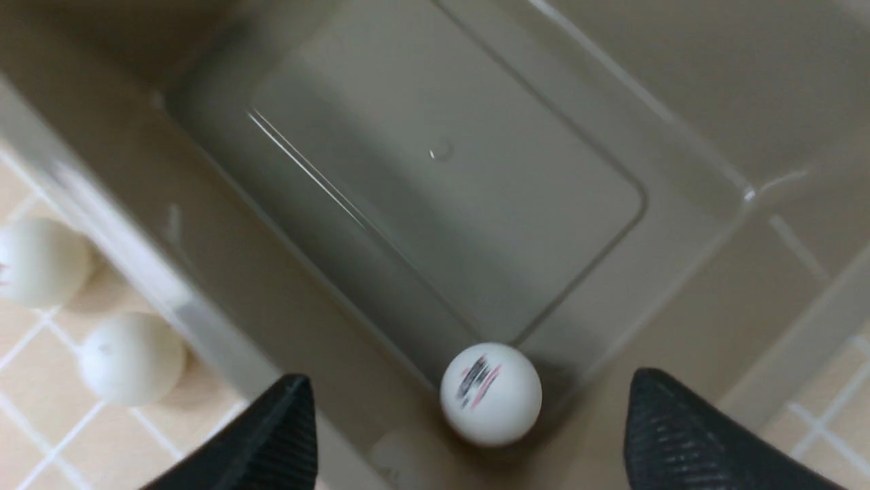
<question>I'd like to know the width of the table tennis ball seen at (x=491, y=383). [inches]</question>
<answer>1.5</answer>
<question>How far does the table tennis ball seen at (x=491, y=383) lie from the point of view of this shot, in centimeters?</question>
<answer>23.2</answer>
